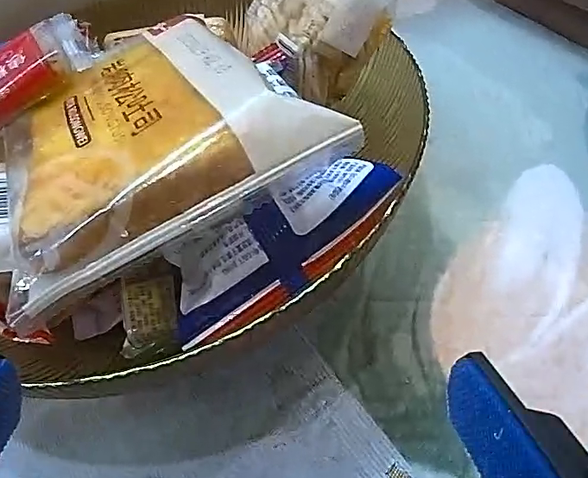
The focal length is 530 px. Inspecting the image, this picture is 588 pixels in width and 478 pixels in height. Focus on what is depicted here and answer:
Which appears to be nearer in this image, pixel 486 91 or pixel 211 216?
pixel 211 216

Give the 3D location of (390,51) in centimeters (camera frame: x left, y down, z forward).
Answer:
(-4.8, -8.9, 24.1)

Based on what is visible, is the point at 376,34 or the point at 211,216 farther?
the point at 376,34

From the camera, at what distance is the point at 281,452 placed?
7.56 inches

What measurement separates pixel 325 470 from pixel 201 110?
0.14 meters

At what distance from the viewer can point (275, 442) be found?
19.5 cm

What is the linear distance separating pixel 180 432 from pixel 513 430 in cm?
15.0

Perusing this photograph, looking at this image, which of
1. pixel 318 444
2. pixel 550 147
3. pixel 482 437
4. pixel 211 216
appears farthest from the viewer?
pixel 550 147

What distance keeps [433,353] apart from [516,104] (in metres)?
0.20

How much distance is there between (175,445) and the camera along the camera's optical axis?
196mm

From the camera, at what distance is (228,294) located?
175 millimetres

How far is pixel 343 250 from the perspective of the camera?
178mm

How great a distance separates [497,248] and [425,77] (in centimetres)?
15.6

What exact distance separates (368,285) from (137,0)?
23.7cm

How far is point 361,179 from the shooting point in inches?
7.20

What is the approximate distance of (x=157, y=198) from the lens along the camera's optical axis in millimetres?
148

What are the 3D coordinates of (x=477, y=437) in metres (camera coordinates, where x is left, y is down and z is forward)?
(-0.038, 0.040, 0.098)

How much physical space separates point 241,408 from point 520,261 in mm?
148

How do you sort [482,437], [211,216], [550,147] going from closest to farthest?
1. [482,437]
2. [211,216]
3. [550,147]

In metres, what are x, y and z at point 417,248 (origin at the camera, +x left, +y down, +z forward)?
(-0.060, 0.005, 0.255)

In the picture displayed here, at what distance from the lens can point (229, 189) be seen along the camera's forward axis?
153 millimetres

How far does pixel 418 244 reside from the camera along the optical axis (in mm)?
256

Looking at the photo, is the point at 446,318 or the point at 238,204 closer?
the point at 238,204
